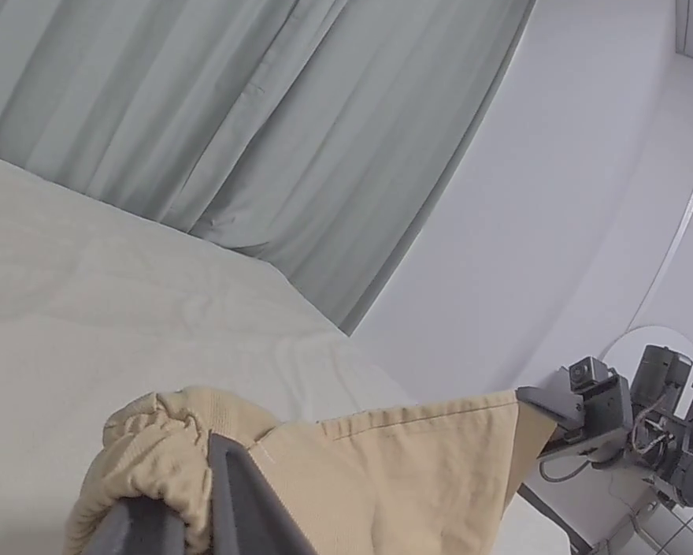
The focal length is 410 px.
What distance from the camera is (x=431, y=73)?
70.79 inches

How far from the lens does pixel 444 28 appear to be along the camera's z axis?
5.648ft

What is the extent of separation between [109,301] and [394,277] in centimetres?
184.9

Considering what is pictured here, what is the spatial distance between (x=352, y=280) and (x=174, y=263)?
1.265m

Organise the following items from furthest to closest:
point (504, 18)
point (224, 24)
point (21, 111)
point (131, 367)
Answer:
point (504, 18), point (224, 24), point (21, 111), point (131, 367)

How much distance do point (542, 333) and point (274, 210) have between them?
1.520 metres

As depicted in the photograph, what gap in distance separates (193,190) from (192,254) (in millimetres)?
256

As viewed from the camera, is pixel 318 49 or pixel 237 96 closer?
pixel 237 96

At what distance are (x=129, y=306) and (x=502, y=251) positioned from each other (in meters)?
1.921

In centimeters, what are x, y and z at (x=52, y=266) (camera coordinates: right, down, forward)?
(-47.4, -0.8, 55.2)

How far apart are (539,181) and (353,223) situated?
1024mm

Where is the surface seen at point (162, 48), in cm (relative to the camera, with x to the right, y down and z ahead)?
(-47.2, -64.1, 94.4)

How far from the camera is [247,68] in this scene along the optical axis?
1188 mm

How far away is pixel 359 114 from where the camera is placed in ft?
5.275

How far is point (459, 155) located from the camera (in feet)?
7.387

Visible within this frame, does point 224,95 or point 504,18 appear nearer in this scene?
point 224,95

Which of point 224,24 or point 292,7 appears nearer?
point 224,24

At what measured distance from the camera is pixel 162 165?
1186mm

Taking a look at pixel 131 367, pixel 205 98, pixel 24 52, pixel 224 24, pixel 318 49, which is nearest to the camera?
pixel 131 367

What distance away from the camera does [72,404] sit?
364mm

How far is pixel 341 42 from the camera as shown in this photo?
54.02 inches

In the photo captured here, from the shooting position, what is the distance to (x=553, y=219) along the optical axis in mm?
2099

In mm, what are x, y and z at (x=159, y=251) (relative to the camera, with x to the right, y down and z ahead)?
(-481, -64, 991)
